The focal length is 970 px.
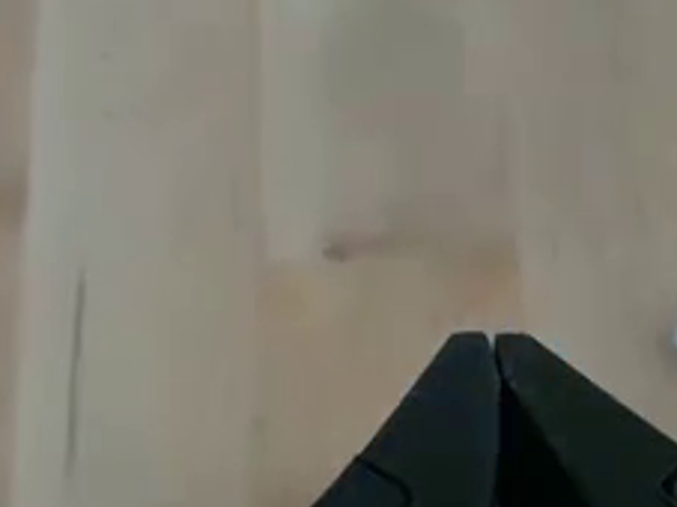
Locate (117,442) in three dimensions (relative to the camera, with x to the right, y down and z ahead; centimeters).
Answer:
(-3.6, 3.1, 16.7)

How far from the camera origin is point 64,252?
7.07 inches

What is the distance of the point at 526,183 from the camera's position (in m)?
0.163

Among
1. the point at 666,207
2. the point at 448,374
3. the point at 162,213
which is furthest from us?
the point at 162,213

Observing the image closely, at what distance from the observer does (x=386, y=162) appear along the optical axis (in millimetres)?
170

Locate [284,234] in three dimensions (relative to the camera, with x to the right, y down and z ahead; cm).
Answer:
(-0.9, -0.3, 17.1)

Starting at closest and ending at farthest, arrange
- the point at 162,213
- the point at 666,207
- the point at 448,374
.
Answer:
1. the point at 448,374
2. the point at 666,207
3. the point at 162,213

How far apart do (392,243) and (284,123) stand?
0.100ft

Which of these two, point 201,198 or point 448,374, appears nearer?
point 448,374

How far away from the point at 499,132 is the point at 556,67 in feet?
0.051

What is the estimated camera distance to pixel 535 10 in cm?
17.1

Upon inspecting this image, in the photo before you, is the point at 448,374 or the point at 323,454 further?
the point at 323,454

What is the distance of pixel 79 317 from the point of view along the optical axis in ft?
0.575

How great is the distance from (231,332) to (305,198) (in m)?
0.026

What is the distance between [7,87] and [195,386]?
7.2 centimetres

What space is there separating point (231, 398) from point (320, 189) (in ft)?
0.127

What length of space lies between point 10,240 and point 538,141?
0.317 ft

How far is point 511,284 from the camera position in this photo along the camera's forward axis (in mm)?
159

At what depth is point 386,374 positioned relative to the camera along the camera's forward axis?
16.0 centimetres

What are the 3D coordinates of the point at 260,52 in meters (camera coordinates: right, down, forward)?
(-0.014, -0.037, 0.182)

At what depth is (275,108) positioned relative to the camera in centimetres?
17.8

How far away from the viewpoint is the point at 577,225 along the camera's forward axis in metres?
0.159

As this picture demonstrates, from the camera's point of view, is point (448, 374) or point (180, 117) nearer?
point (448, 374)
